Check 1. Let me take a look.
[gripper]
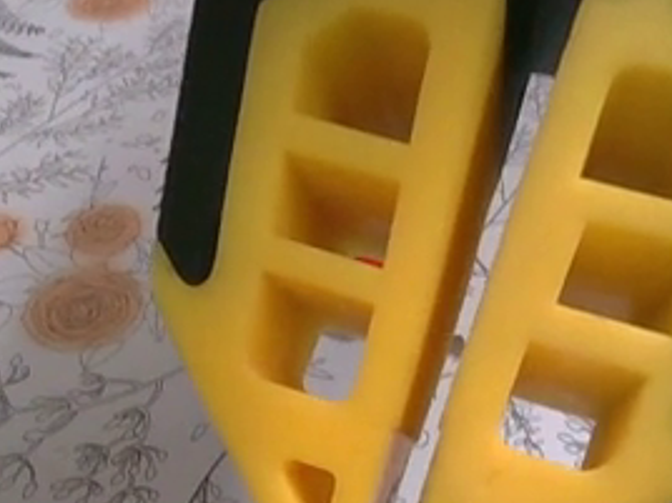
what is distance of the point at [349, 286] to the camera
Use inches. 3.5 in
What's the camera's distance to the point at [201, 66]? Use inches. 3.6 in
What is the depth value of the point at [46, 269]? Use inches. 13.4 in
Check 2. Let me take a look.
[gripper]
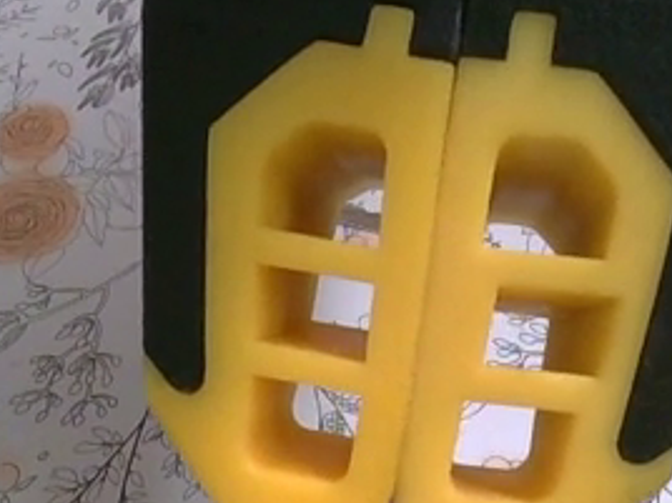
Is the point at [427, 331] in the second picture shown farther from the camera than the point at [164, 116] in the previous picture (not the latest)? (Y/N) N
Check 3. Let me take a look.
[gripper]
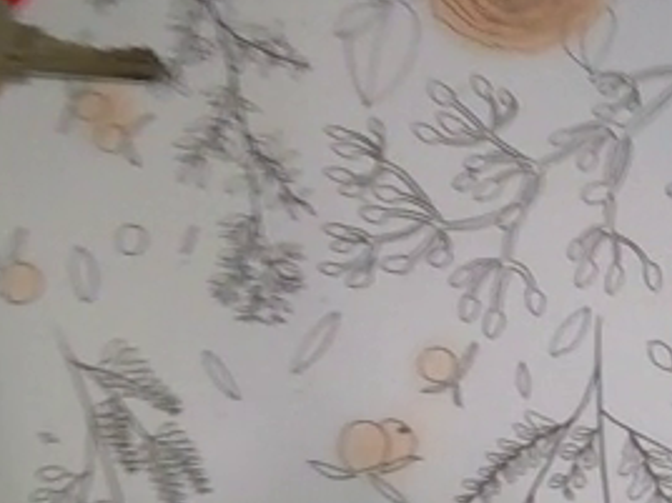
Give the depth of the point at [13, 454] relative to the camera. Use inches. 6.9 in
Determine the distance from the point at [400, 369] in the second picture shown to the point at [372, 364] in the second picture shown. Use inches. 0.1 in
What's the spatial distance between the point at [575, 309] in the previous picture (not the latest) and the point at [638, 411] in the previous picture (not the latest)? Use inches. 0.4 in
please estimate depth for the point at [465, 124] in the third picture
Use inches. 7.9 in
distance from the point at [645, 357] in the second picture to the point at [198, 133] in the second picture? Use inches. 1.7 in
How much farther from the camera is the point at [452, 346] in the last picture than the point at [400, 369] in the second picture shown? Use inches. 3.6 in
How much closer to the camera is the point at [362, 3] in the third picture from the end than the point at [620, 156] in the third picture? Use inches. 4.3 in
